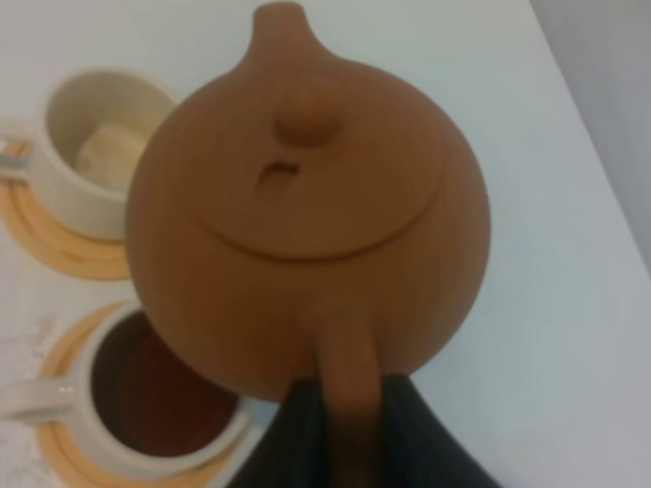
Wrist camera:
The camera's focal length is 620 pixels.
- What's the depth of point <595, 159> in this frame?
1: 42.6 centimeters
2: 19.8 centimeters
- 1
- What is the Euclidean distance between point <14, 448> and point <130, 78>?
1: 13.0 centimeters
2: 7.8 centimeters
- 1
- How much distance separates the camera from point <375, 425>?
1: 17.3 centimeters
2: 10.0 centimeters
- 2
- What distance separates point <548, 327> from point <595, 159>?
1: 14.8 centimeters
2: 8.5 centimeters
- 1
